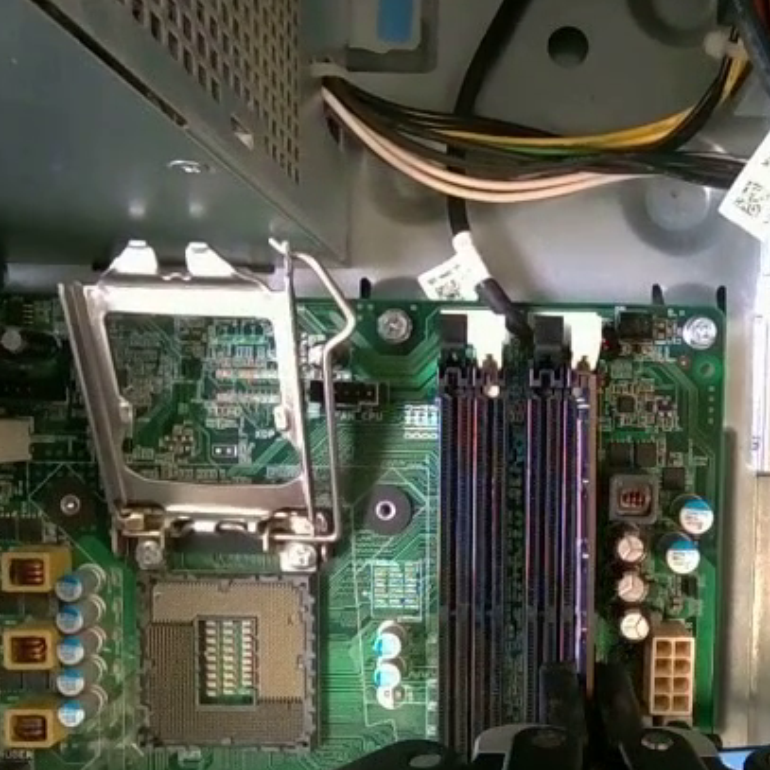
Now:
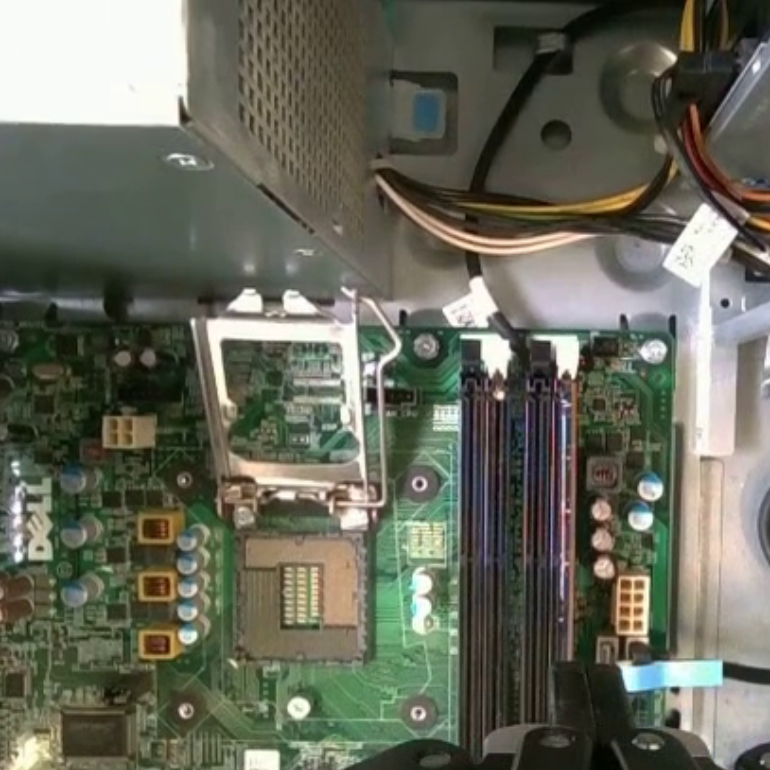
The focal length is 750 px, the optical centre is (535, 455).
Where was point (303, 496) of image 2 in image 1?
[227, 527]
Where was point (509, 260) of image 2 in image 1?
[507, 210]
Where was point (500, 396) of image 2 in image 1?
[493, 392]
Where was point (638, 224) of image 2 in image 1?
[679, 161]
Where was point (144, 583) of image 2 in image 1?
[12, 645]
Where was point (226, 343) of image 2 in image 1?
[118, 319]
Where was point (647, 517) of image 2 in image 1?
[692, 555]
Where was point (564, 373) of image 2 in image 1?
[581, 361]
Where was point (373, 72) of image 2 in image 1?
out of view
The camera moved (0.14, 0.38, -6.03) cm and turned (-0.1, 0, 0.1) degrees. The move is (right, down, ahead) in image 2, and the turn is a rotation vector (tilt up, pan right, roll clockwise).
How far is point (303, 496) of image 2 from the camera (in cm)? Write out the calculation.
In image 1: (227, 527)
Lens distortion: small
Corrected for the turn = (227, 527) rotated by (0.1, 0, -0.1) degrees = (227, 526)
Disparity in x = 227 - 303 = -76 px
Pixels from centre = 227 - 535 = -308 px
Depth = (focal length · move right - pixels from centre · move ahead) / disparity = (750 · 0.14 - (-308) · (-6.03)) / (-76) = (105 - 1857.24) / (-76) = -1752.24 / (-76) = 23.1 cm
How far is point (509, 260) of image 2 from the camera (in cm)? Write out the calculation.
In image 1: (507, 210)
Lens distortion: small
Corrected for the turn = (507, 210) rotated by (0.1, 0, -0.1) degrees = (507, 209)
Disparity in y = 209 - 260 = -51 px
Pixels from centre = 209 - 455 = -246 px
Depth = (focal length · move down - pixels from centre · move ahead) / disparity = (750 · 0.38 - (-246) · (-6.03)) / (-51) = (285 - 1483.38) / (-51) = -1198.38 / (-51) = 23.5 cm
